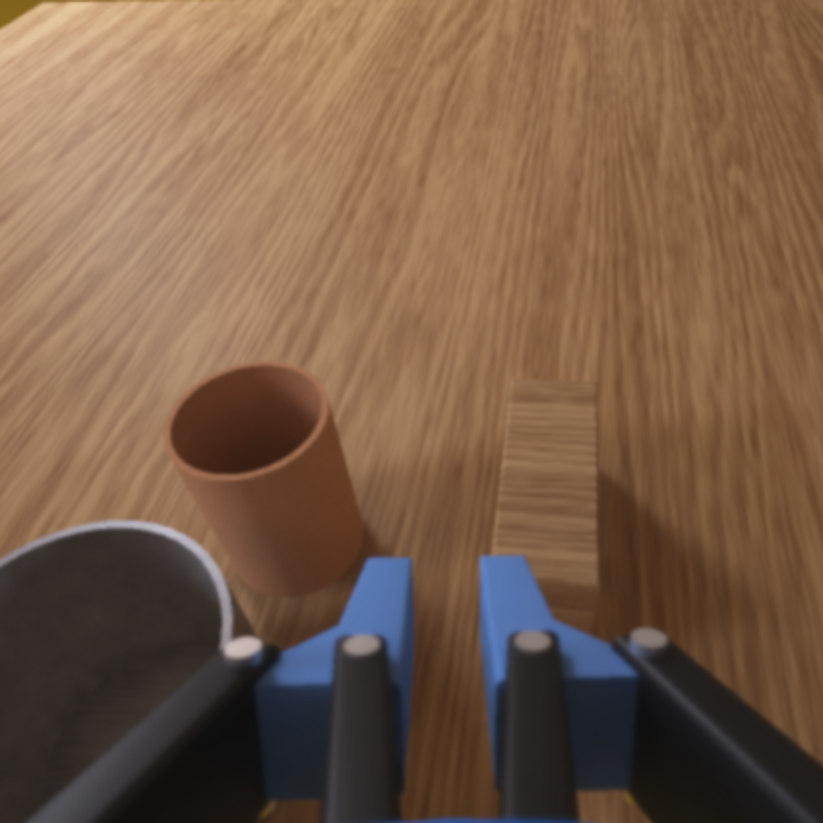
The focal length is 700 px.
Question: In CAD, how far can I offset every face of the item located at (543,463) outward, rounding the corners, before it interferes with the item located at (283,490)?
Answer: roughly 5.5cm

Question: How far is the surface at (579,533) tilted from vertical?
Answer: roughly 90°

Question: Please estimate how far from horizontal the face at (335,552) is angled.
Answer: roughly 89°

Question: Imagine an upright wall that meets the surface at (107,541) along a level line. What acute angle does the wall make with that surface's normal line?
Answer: roughly 89°

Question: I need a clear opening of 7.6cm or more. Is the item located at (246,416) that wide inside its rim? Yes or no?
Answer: no

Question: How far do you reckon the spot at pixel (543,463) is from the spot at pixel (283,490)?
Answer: roughly 8.6cm

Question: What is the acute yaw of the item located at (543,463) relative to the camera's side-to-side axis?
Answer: roughly 80°

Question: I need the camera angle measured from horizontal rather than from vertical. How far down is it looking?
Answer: roughly 45°

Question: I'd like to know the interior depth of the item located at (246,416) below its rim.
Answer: roughly 6.8cm

